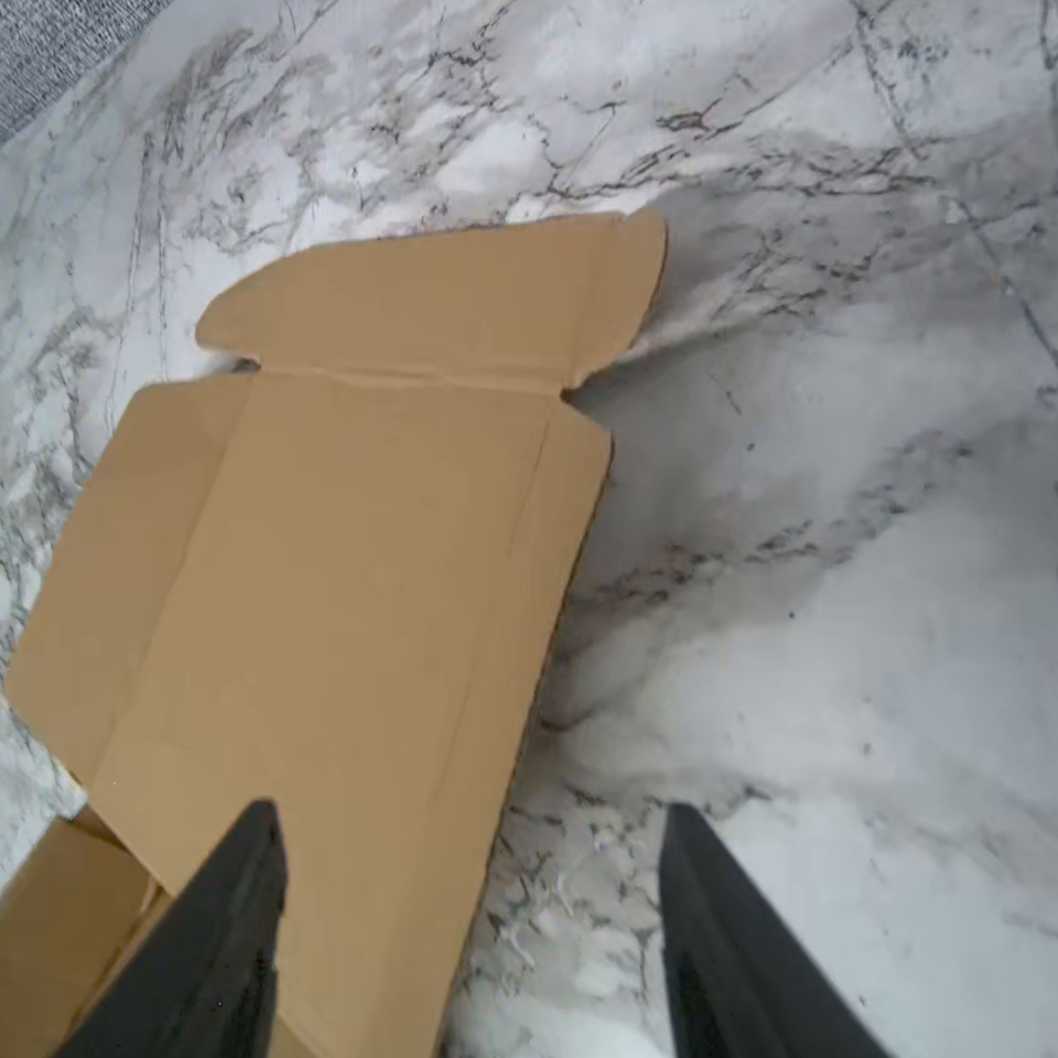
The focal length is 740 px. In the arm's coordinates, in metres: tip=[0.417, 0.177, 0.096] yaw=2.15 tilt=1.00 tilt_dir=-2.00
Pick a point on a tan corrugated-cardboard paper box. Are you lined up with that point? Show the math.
Tan corrugated-cardboard paper box: pixel (295, 619)
Where the gripper would land if it went straight down: (739, 797)
Gap right in the picture ~ -0.100 m
Gap up in the picture ~ 0.037 m
Picture right, in the arm's axes = (cos(yaw), sin(yaw)) = (cos(2.15), sin(2.15)) = (-0.547, 0.837)
Picture up, in the arm's axes = (-sin(yaw), cos(yaw)) = (-0.837, -0.547)
Move = gap right * picture right + gap up * picture up = -0.100 * (-0.547, 0.837) + 0.037 * (-0.837, -0.547) = (0.024, -0.104) m
Goal = tip + move = (0.417, 0.177) + (0.024, -0.104) = (0.441, 0.073) m
Length of the move = sqrt(0.024**2 + (-0.104)**2) = 0.107 m
Lined up (within 0.02 m)? 0.107 >= 0.02, so no
